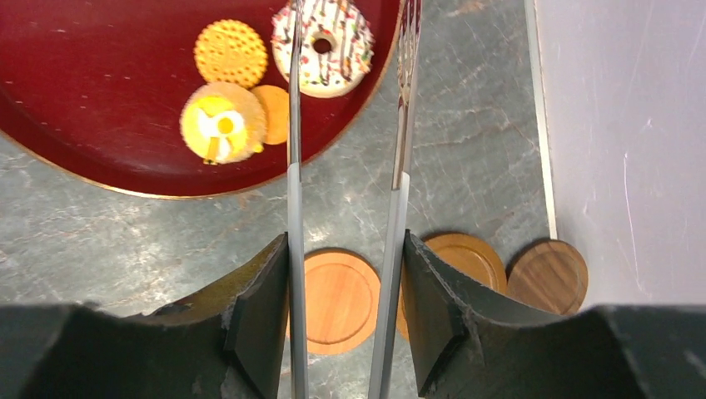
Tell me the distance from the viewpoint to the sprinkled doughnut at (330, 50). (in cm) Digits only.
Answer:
24.4
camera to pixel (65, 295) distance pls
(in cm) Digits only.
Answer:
26.1
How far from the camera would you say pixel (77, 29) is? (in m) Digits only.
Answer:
0.237
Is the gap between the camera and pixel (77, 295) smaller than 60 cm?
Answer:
yes
